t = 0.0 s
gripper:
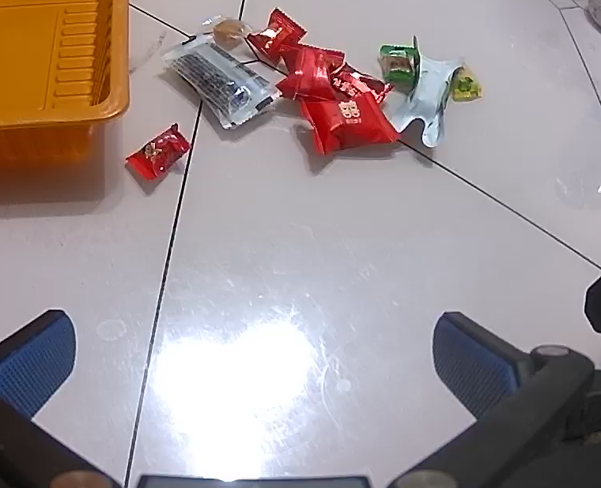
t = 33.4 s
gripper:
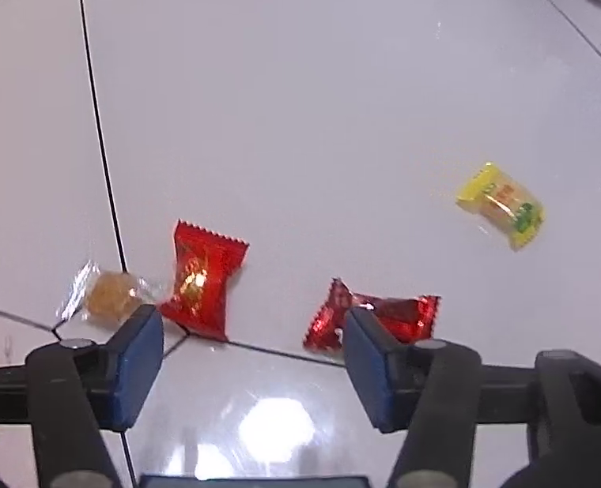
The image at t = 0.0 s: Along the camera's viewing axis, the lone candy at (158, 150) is 0.379 m out.
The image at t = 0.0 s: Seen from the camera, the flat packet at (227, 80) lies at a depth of 0.416 m.
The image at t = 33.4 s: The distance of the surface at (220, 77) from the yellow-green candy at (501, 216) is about 0.186 m.
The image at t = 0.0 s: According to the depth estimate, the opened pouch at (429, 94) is 0.450 m from the camera.
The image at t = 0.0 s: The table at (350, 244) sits 0.392 m from the camera.
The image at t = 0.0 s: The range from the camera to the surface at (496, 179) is 0.449 m.
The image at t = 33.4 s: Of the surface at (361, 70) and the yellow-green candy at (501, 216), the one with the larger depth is the surface at (361, 70).
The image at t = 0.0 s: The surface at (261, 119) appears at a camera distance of 0.435 m.
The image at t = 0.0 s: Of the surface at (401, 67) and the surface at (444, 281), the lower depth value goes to the surface at (444, 281).
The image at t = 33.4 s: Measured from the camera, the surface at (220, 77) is 0.348 m away.
